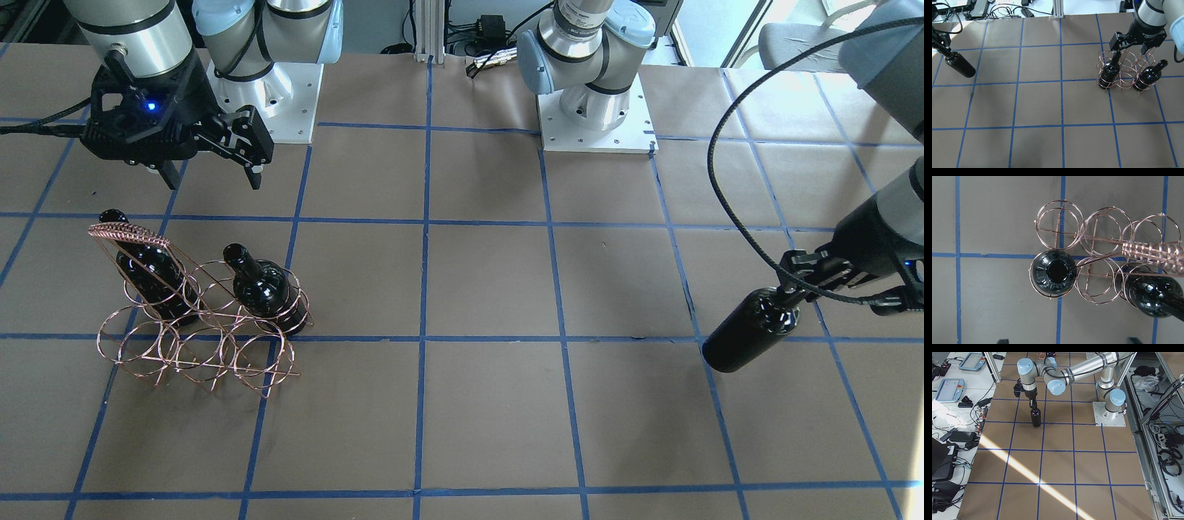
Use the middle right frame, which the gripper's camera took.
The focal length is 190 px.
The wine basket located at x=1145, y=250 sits 9.4 centimetres from the gripper's fingertips.
